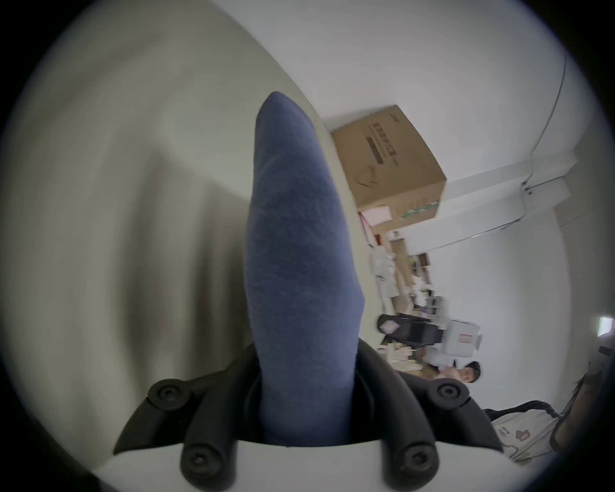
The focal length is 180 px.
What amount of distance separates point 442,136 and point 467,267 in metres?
2.474

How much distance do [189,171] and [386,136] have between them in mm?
1068

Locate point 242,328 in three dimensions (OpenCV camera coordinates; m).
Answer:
(-0.058, 0.073, 0.145)

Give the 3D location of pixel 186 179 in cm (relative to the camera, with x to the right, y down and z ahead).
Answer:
(-10.6, -5.9, 13.0)

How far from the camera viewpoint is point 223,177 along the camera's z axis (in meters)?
0.171

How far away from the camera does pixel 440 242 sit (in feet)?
8.491

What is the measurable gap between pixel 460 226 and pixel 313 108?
9.961 feet

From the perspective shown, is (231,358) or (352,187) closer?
(231,358)

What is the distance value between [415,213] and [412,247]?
2178 millimetres

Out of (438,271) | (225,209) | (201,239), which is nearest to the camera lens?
(201,239)

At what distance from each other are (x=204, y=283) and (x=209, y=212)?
0.209 ft

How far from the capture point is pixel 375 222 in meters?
1.039

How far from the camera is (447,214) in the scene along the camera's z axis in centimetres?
237.2

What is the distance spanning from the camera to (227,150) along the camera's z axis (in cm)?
18.3

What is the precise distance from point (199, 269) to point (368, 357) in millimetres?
129

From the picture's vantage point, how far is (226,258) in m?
0.153

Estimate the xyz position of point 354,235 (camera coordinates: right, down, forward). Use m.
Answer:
(0.168, -0.041, 0.647)

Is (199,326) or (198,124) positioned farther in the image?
(198,124)

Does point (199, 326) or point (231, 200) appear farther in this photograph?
point (231, 200)

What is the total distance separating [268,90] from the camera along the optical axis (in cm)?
34.5

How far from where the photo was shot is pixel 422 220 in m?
1.096

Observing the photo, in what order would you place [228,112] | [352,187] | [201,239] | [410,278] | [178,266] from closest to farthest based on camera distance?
[178,266] → [201,239] → [228,112] → [352,187] → [410,278]

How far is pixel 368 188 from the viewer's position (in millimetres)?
863
